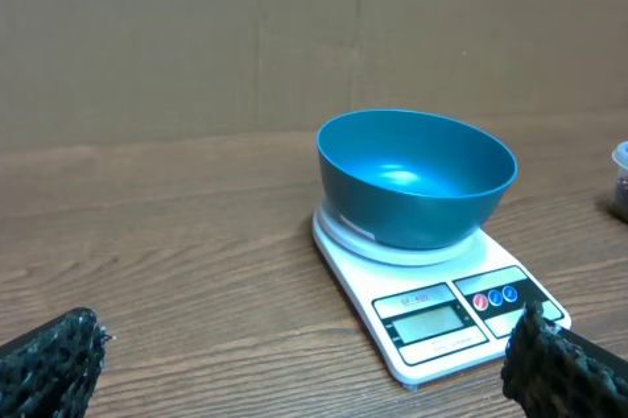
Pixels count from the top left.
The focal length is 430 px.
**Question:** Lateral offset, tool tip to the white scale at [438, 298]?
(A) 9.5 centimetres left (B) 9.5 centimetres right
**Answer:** (B) 9.5 centimetres right

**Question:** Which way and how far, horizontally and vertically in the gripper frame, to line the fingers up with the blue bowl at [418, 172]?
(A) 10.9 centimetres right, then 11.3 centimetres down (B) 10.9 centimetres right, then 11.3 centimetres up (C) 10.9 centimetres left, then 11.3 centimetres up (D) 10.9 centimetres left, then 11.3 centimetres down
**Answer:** (A) 10.9 centimetres right, then 11.3 centimetres down

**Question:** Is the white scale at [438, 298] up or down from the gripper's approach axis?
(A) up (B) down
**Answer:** (B) down

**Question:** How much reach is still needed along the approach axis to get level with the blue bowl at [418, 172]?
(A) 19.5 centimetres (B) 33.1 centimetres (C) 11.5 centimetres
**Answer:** (B) 33.1 centimetres

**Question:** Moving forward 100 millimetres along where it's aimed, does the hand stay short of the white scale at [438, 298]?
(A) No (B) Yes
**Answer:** (B) Yes

